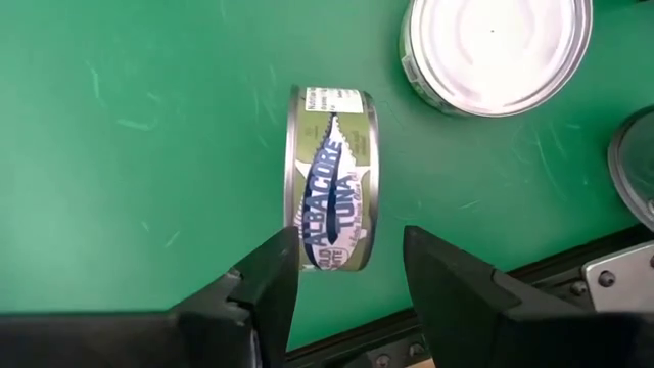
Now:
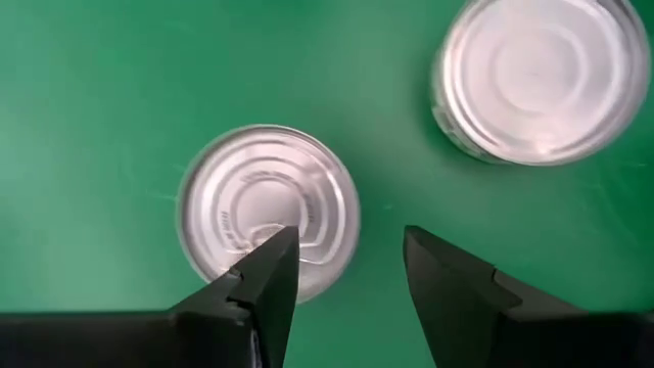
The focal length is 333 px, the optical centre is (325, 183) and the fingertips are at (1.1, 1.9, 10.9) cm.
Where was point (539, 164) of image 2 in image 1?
[491, 115]
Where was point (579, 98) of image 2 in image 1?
[532, 56]
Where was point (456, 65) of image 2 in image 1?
[424, 17]
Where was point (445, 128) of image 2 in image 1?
[410, 77]
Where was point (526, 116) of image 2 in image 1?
[484, 70]
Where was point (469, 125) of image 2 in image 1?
[433, 77]
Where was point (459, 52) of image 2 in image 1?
[428, 5]
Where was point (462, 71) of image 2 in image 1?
[430, 23]
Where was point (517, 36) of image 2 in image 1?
out of view
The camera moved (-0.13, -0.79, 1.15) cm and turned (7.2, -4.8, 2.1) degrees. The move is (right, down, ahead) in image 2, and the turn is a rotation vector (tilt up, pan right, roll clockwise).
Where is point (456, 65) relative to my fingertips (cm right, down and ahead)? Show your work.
Match in image 1: (424, 17)
Lens distortion: small
With the camera's turn undone = (424, 17) rotated by (-7.2, 4.8, -2.1) degrees = (444, 59)
Parallax in x = 444 - 456 = -12 px
Pixels from centre = 444 - 325 = 119 px
Depth = (focal length * move right - pixels from centre * move ahead) / parallax = (333 * (-0.13) - 119 * 1.15) / (-12) = (-43.29 - 136.85) / (-12) = -180.14 / (-12) = 15.0 cm
Right of the camera = (x - centre x) * depth / focal length = (456 - 325) * 15.0 / 333 = 5.9 cm
Down from the camera = (y - centre y) * depth / focal length = (65 - 183) * 15.0 / 333 = -5.3 cm
From the fingertips = (right, down, depth) - fingertips = (5.9, -5.3, 15.0) - (1.1, 1.9, 10.9) = (4.8, -7.2, 4.1) cm
Between the fingers? no
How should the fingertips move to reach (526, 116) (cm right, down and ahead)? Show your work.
Match in image 1: (484, 70)
Lens distortion: small, but the shift is too small to rely on once the turn is undone
Depth by eye: about 14.6 cm
Right of the camera = (x - centre x) * depth / focal length = (526 - 325) * 14.6 / 333 = 8.8 cm
Down from the camera = (y - centre y) * depth / focal length = (116 - 183) * 14.6 / 333 = -2.9 cm
From the fingertips = (right, down, depth) - fingertips = (8.8, -2.9, 14.6) - (1.1, 1.9, 10.9) = (7.7, -4.8, 3.7) cm
Between the fingers? no
